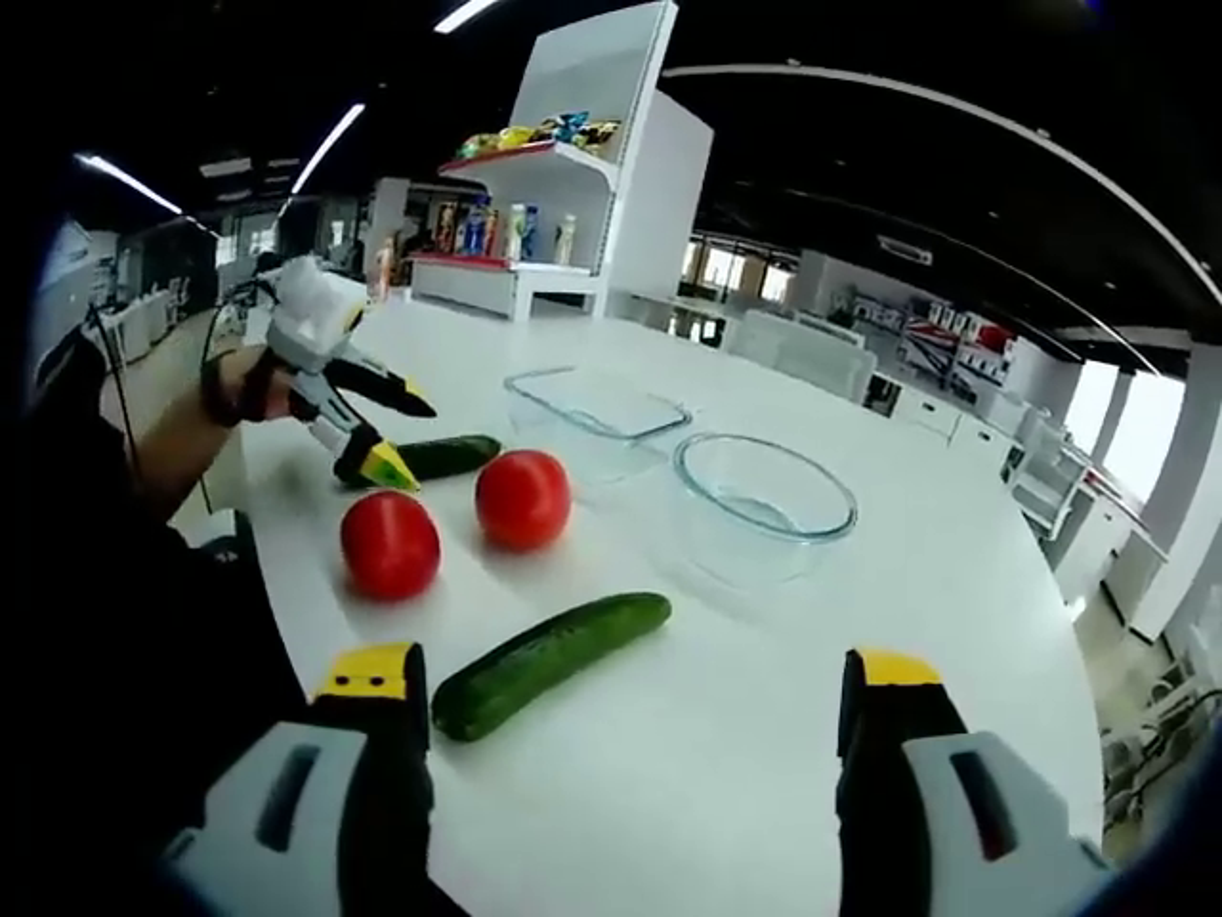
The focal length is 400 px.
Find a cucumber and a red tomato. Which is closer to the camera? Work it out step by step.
Cucumber: at (482, 696), depth ≈ 15.4 cm
Red tomato: at (524, 501), depth ≈ 26.4 cm
Depths: 15.4 < 26.4
Closer: cucumber
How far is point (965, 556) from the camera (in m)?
0.39
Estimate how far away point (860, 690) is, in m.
0.08
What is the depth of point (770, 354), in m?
1.17
